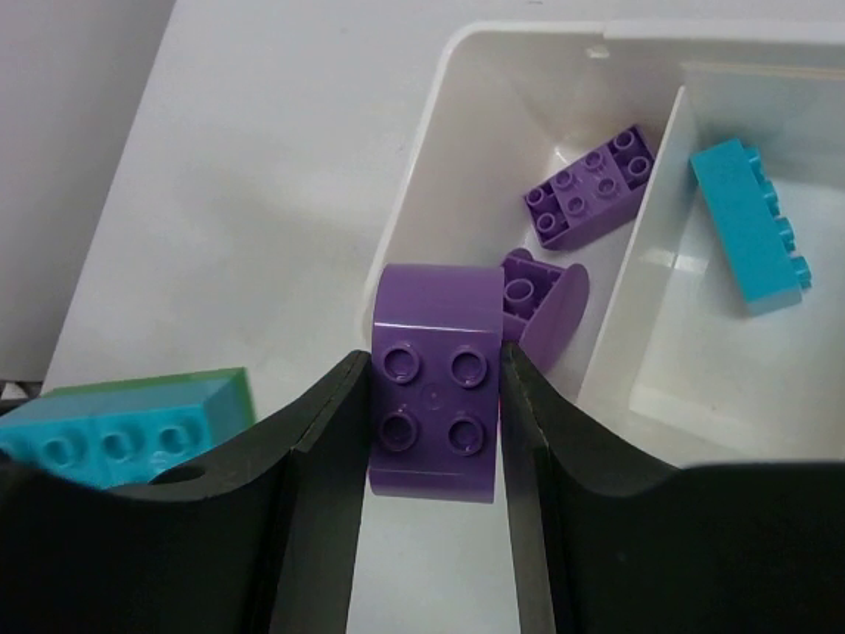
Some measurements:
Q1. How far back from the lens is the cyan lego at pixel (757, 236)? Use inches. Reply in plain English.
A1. Looking through the camera, the cyan lego at pixel (757, 236) is about 8.3 in away.

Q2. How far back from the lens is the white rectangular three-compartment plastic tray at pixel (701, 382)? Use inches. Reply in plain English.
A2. Looking through the camera, the white rectangular three-compartment plastic tray at pixel (701, 382) is about 9.6 in away.

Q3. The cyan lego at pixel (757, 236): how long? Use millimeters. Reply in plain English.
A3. From one end to the other, the cyan lego at pixel (757, 236) is roughly 66 mm.

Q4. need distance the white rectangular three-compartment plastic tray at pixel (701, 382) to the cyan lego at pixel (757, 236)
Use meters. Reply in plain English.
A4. Straight-line distance, the white rectangular three-compartment plastic tray at pixel (701, 382) to the cyan lego at pixel (757, 236): 0.068 m.

